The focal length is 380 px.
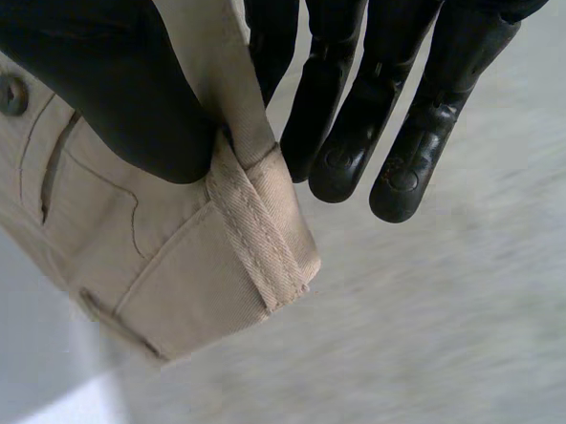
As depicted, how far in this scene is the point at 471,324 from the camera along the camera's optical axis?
0.54 metres

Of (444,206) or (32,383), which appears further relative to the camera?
(444,206)

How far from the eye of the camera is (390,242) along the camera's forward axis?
0.55 meters

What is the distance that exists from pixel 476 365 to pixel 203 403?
0.39 metres

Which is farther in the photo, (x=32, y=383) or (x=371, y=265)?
(x=371, y=265)

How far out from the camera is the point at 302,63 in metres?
0.58

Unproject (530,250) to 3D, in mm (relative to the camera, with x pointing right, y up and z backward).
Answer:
(360, -56, -547)

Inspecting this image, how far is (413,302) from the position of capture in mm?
539

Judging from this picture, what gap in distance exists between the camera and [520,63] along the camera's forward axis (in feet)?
1.91

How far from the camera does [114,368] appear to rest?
1.741 ft

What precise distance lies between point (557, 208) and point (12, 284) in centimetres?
72.7

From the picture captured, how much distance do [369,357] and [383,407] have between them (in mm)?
70

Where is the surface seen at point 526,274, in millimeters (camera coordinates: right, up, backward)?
(352, -91, -543)

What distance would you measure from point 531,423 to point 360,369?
243 millimetres

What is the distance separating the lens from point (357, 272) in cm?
54.5

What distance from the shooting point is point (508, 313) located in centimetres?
53.6

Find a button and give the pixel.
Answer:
(10,93)
